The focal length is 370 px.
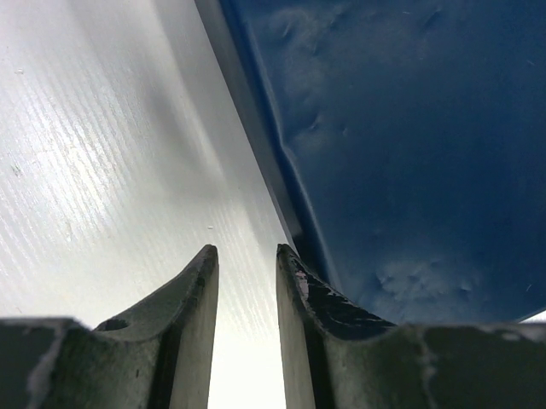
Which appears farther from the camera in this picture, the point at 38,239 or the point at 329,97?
the point at 38,239

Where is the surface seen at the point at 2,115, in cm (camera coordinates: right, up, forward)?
(-10.4, 3.4, 13.5)

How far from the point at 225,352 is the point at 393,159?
143 mm

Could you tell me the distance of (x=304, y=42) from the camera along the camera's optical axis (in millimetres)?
115

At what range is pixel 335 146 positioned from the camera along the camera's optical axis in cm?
12.6

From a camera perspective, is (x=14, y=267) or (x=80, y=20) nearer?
(x=80, y=20)

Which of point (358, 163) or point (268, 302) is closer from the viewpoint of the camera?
point (358, 163)

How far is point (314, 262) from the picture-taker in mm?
138

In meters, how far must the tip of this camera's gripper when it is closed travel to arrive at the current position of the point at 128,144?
0.067

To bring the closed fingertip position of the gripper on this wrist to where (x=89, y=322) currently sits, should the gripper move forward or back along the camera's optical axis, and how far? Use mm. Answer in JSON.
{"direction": "forward", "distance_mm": 28}

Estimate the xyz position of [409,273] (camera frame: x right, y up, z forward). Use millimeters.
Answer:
(52, -26, 144)

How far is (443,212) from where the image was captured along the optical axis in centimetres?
14.2

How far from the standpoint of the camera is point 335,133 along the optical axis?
125 mm

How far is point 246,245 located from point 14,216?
0.342 feet

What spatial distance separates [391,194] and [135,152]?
10.5 centimetres

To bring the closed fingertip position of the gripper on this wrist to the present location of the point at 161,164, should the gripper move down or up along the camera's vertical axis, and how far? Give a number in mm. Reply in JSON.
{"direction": "up", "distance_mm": 37}

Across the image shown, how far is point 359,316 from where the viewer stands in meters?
0.079

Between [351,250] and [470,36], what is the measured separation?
3.29 inches

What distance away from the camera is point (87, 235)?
161mm

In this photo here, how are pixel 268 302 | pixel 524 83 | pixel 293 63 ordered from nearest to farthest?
1. pixel 293 63
2. pixel 524 83
3. pixel 268 302

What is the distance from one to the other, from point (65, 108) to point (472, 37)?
151 mm

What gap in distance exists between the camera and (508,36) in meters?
0.132

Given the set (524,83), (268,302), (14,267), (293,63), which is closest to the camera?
(293,63)

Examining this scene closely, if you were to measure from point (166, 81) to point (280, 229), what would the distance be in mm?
88

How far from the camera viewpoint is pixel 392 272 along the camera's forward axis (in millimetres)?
141

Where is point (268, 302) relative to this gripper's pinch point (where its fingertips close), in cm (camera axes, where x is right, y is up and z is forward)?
(0.8, -3.5, 5.4)

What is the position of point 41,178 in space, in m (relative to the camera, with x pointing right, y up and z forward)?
(-0.097, 0.011, 0.147)
